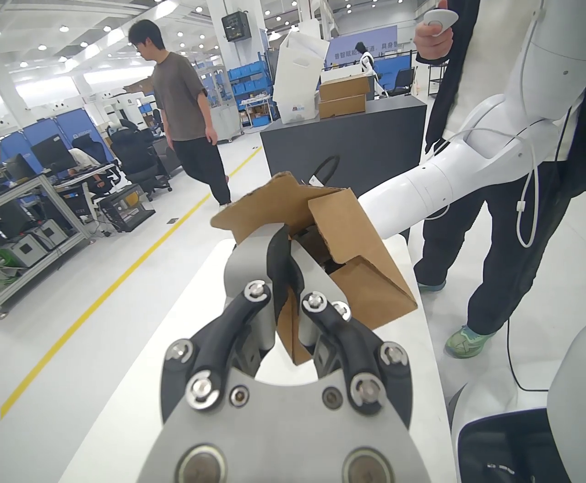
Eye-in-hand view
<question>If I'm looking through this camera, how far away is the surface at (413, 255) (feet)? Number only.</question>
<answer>4.6</answer>
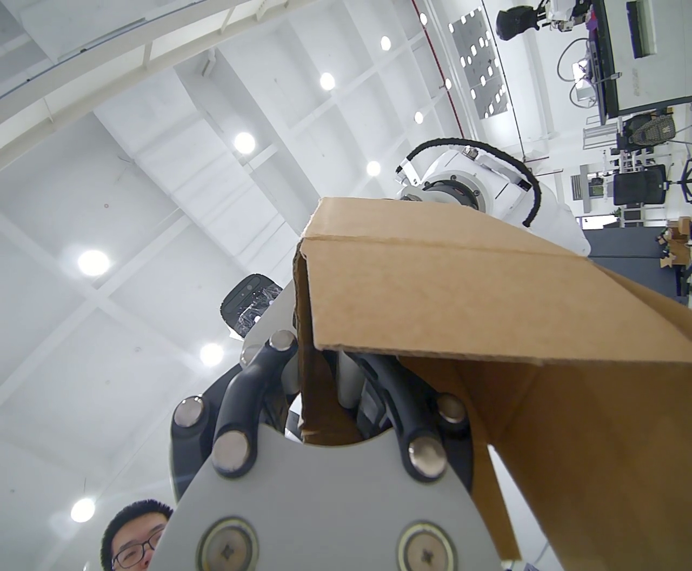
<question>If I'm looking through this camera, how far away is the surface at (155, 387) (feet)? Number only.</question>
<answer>9.7</answer>
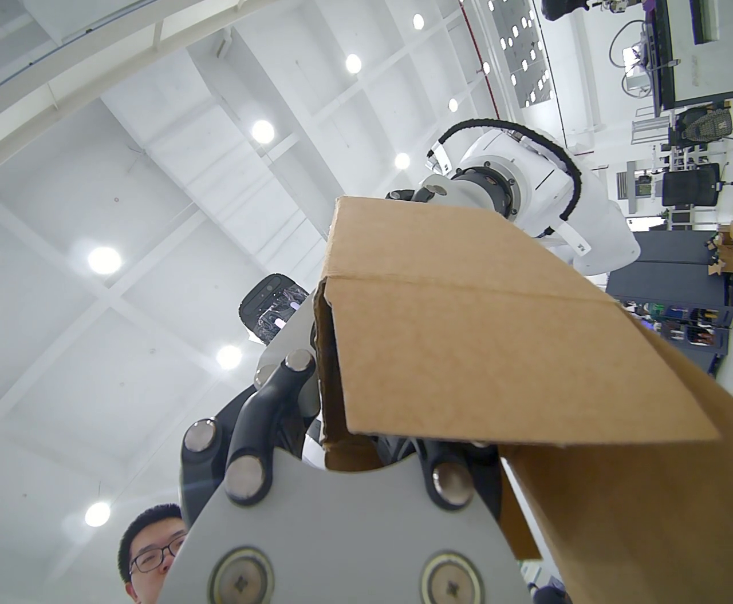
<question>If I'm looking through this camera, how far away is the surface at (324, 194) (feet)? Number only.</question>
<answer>12.7</answer>
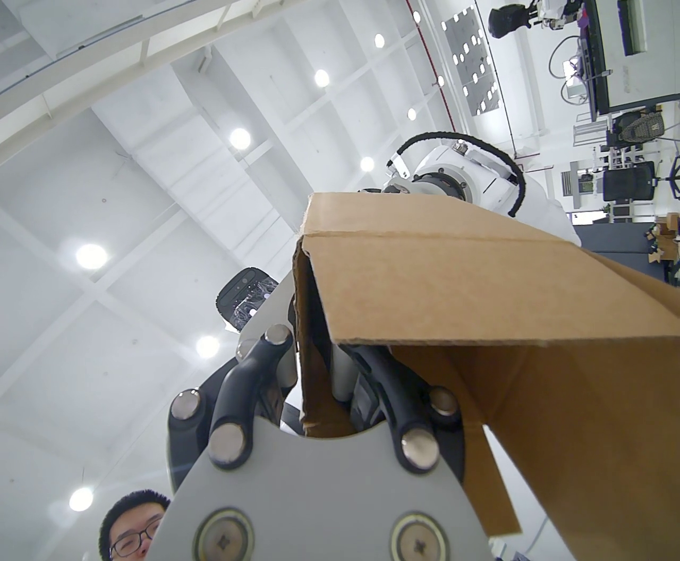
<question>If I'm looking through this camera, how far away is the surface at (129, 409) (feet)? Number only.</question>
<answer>9.3</answer>
